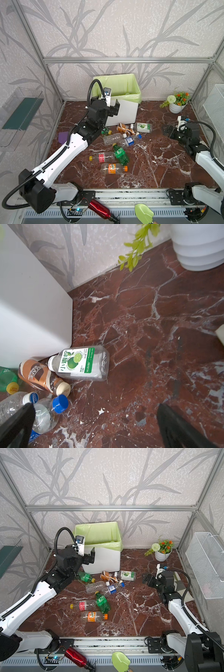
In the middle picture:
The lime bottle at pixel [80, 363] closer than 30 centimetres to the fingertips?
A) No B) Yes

B) Yes

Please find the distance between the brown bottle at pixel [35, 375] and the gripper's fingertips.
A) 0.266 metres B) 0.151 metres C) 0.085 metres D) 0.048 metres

A) 0.266 metres

